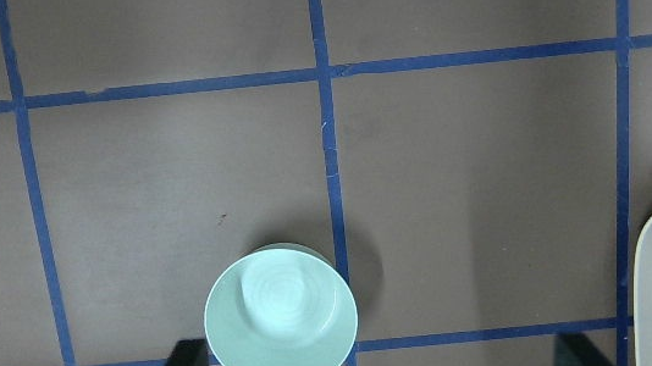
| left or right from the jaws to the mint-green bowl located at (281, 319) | left |
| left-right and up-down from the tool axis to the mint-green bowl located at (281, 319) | left by 59 mm; down by 126 mm |
